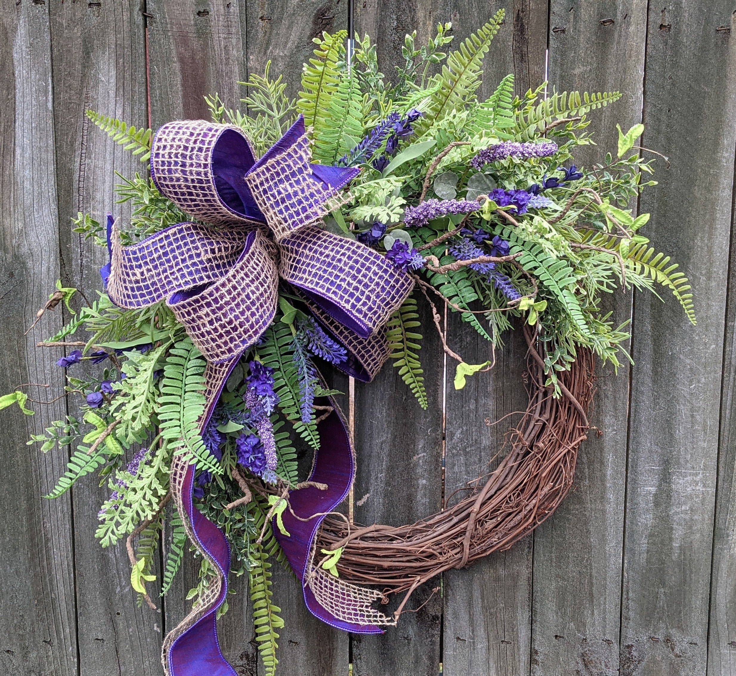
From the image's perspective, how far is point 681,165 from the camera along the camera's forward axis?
1093 millimetres

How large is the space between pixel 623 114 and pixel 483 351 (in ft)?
1.77

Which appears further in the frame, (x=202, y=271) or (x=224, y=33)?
(x=224, y=33)

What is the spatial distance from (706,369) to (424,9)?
36.1 inches

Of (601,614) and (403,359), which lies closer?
(403,359)

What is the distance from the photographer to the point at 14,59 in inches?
43.3

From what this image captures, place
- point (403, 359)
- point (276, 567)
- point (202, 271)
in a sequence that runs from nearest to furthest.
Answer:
1. point (202, 271)
2. point (403, 359)
3. point (276, 567)

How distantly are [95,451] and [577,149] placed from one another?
106 cm

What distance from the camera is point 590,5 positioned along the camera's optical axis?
1.07 meters

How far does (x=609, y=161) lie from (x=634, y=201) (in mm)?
175

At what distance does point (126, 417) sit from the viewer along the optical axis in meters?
0.82

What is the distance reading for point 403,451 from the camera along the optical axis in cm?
115

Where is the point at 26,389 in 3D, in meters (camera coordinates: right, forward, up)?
(-0.71, 1.15, -0.11)

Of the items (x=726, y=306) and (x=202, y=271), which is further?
(x=726, y=306)

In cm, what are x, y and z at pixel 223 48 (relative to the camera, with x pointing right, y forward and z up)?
(-28, 108, 57)

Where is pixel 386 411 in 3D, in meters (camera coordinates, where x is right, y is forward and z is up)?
(0.04, 1.14, -0.15)

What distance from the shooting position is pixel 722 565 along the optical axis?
3.85 feet

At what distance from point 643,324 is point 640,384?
12 centimetres

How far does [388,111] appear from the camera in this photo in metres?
0.90

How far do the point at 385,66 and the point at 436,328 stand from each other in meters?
0.52

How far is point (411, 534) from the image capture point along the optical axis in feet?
3.49

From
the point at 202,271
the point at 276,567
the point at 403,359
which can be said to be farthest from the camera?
the point at 276,567

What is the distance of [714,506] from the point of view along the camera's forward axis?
1.16 metres
